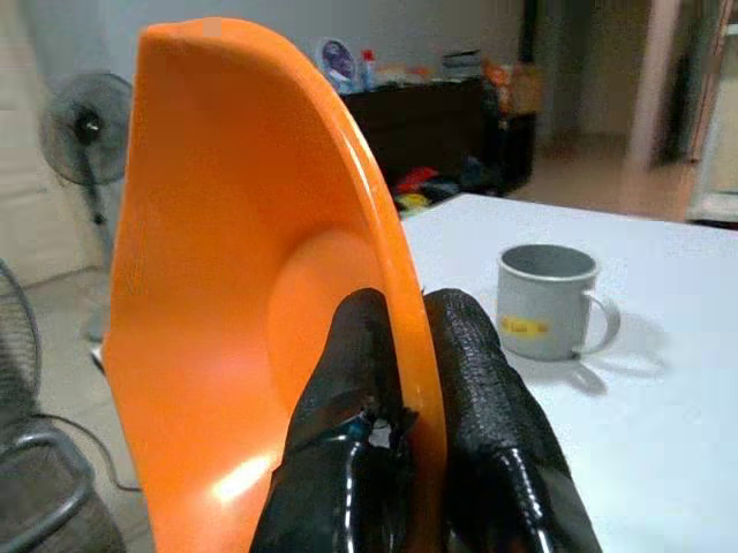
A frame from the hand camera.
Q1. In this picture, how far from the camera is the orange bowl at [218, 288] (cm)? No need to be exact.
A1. 18 centimetres

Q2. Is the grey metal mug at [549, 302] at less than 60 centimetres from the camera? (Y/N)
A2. Y

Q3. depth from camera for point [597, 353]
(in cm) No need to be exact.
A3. 42 centimetres

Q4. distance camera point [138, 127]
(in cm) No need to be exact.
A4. 14 centimetres

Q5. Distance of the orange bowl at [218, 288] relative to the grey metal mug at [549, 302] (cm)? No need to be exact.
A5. 30 centimetres

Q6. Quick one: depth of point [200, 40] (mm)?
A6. 96 millimetres

